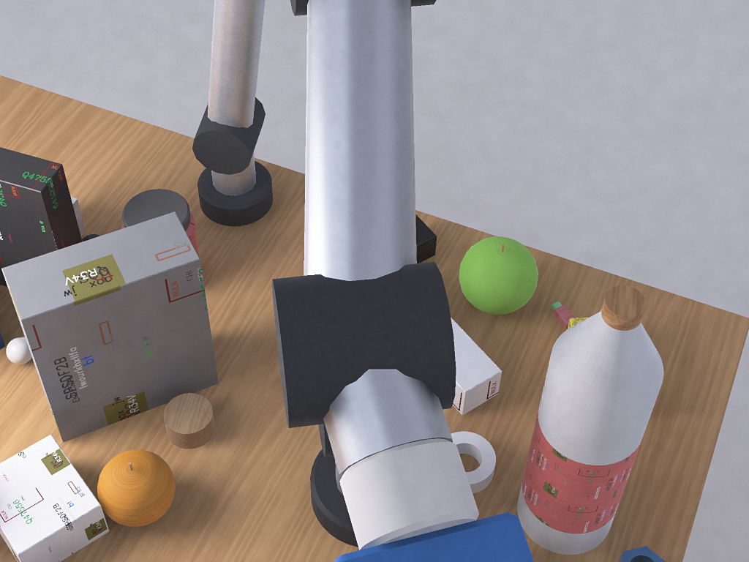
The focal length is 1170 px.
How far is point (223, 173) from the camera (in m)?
1.256
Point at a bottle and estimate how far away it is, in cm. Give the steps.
Pixel: (589, 425)
Edges: (540, 402), (642, 436)
Apparent size = √((642 - 540)² + (436 - 402)²) = 108 px
True size ≈ 8.5 cm
Depth = focal length × true size / apparent size = 1170 × 8.5 / 108 = 92.1 cm
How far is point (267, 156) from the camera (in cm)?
252.8
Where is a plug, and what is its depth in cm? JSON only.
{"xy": [562, 314], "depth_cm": 122.8}
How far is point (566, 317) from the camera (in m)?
1.225
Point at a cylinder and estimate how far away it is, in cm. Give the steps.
Pixel: (189, 421)
Edges: (184, 394), (193, 448)
Apparent size = √((193 - 184)² + (448 - 394)²) = 55 px
True size ≈ 5.3 cm
Depth = focal length × true size / apparent size = 1170 × 5.3 / 55 = 112.7 cm
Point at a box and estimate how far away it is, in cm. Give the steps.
Pixel: (115, 323)
Edges: (31, 355), (205, 295)
Apparent size = √((205 - 31)² + (355 - 295)²) = 184 px
True size ≈ 16.1 cm
Depth = focal length × true size / apparent size = 1170 × 16.1 / 184 = 102.4 cm
